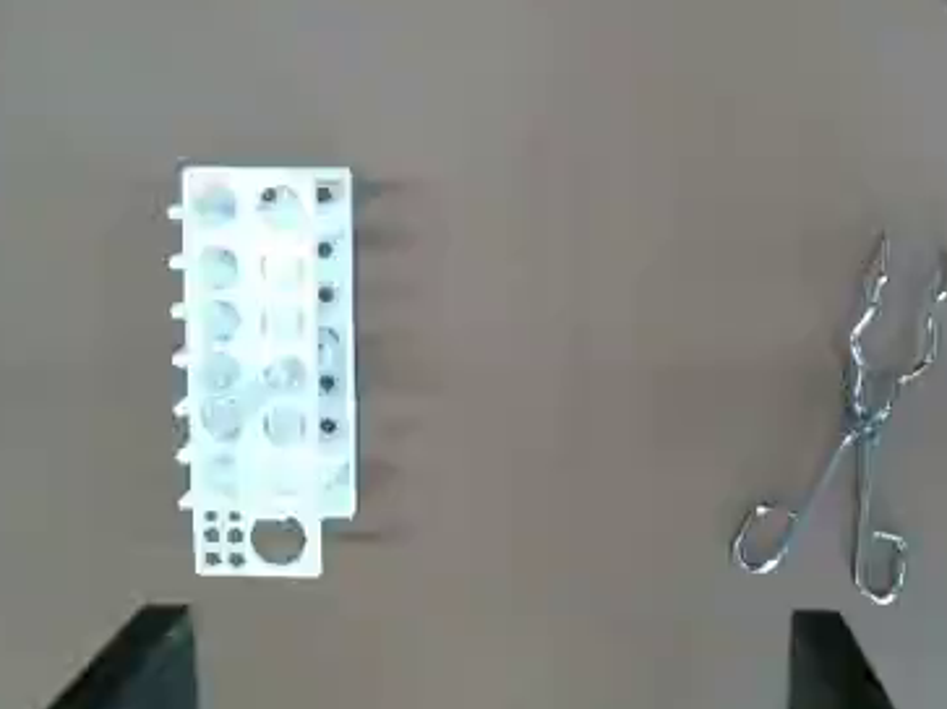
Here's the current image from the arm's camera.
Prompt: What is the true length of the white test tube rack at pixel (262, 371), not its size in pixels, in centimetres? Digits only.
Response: 22.4

